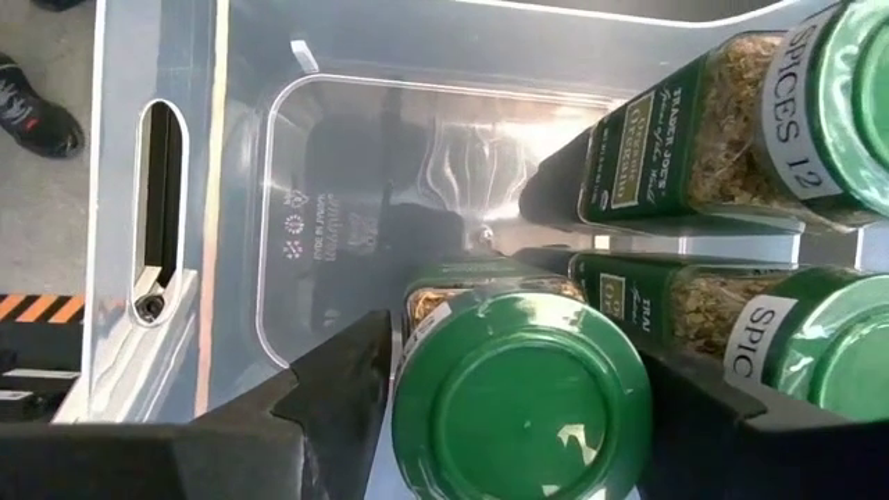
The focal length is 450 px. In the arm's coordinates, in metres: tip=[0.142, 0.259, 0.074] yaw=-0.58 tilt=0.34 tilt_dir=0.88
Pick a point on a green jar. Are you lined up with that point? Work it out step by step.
Green jar: pixel (517, 407)
Going straight down, the gripper lands at: (492, 329)
Offset right in the picture ≈ -0.001 m
Offset up in the picture ≈ -0.006 m
Picture right, in the arm's axes = (cos(yaw), sin(yaw)) = (cos(-0.58), sin(-0.58)) = (0.836, -0.548)
Picture up, in the arm's axes = (-sin(yaw), cos(yaw)) = (0.548, 0.836)
Move = offset right × picture right + offset up × picture up = -0.001 × (0.836, -0.548) + (-0.006) × (0.548, 0.836) = (-0.004, -0.004) m
Goal = tip + move = (0.142, 0.259) + (-0.004, -0.004) = (0.138, 0.255) m
Distance to move = √((-0.004)² + (-0.004)²) = 0.006 m
Lined up (within 0.02 m)? 0.006 < 0.02, so yes
